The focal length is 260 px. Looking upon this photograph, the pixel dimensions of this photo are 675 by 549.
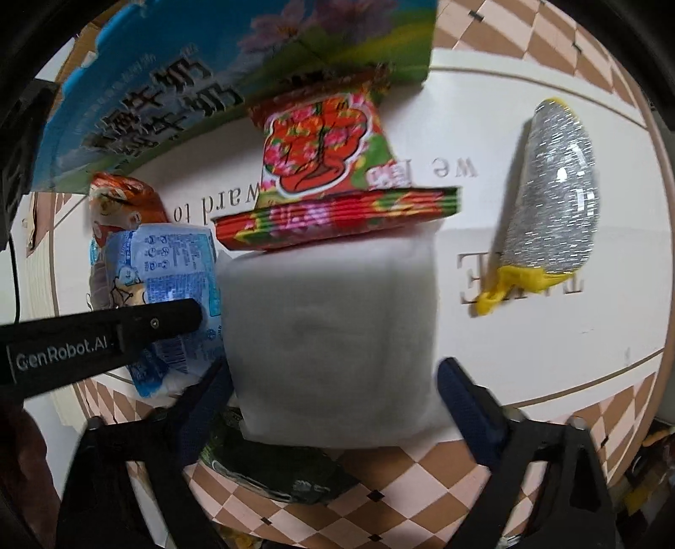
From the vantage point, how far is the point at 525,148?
0.11 meters

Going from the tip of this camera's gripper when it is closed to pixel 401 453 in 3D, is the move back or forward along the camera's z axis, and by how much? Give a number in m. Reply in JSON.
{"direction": "forward", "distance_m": 0.035}

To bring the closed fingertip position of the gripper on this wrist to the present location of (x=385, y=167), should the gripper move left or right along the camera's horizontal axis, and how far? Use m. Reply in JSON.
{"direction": "right", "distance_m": 0.022}

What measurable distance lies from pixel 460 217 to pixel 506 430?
4.71 inches

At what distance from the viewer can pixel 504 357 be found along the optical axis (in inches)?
5.64

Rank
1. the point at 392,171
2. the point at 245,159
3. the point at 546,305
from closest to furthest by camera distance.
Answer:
the point at 392,171 < the point at 546,305 < the point at 245,159

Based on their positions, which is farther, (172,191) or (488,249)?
(172,191)

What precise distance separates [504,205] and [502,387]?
123mm

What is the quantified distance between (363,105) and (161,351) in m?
0.18

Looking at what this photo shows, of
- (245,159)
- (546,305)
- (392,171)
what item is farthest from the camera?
(245,159)

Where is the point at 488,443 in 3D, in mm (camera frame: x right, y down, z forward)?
(51, 52, 64)

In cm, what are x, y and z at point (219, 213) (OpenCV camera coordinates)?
(-8.5, -5.3, 17.1)

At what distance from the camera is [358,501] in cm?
17.8

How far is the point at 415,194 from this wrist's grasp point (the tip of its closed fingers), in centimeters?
8.7

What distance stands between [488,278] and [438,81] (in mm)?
141

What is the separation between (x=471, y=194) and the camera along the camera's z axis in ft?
0.45

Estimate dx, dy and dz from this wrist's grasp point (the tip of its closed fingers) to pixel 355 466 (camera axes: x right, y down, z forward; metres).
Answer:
(0.014, 0.108, 0.043)

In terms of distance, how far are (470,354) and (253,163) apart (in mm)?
194

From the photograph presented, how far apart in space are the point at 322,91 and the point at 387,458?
0.25 metres

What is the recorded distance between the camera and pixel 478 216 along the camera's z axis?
0.14 metres

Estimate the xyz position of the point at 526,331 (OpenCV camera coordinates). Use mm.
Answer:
(127, 30, 138)

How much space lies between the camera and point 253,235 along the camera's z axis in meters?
0.11

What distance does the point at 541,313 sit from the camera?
0.14 metres

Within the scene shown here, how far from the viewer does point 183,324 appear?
11.9cm

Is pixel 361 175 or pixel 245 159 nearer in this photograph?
pixel 361 175

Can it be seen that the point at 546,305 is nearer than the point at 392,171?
No

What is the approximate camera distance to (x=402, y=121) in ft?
0.46
